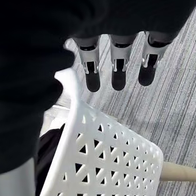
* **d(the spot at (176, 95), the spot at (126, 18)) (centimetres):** 53.6
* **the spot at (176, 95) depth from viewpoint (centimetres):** 56.2
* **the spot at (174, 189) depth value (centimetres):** 46.2
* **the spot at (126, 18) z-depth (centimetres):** 7.8
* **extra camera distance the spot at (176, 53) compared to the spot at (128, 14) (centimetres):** 54.5
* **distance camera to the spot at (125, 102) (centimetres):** 66.9
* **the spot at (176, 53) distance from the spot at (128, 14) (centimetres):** 61.0
